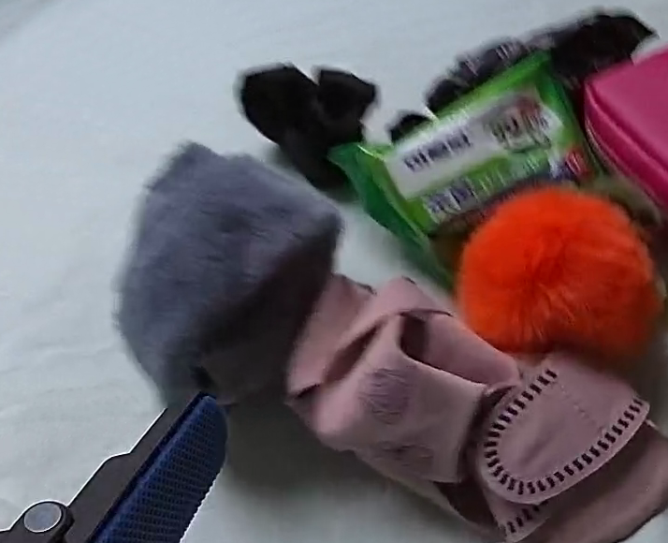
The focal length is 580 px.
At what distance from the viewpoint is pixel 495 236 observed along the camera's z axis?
0.167 meters

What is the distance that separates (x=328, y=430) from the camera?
15.1 centimetres

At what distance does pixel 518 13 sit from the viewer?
282 mm

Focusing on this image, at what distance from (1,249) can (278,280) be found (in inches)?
7.71

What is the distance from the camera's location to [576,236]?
0.509ft

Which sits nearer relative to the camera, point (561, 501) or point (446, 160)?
point (561, 501)

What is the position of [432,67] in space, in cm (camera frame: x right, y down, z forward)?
(4.5, -9.9, 26.4)

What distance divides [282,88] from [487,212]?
10.7 centimetres

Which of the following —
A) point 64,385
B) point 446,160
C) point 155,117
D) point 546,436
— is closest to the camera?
point 546,436

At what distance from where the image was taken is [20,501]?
19.6 centimetres

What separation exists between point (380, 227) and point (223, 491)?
11.8 centimetres

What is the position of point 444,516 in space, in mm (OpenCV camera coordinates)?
(31, 75, 161)

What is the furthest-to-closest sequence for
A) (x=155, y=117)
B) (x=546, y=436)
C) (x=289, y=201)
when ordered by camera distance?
(x=155, y=117)
(x=289, y=201)
(x=546, y=436)

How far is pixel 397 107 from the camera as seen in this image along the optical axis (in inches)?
9.96

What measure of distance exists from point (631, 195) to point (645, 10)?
0.158m

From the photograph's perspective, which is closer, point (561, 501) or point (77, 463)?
point (561, 501)

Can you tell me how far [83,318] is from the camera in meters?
0.239

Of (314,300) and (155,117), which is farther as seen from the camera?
(155,117)

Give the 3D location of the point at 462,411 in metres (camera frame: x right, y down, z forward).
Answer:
(0.033, 0.037, 0.146)

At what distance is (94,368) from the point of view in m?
0.224

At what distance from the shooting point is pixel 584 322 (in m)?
0.152

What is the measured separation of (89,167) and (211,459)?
22.2cm

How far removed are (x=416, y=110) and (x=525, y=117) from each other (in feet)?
0.197
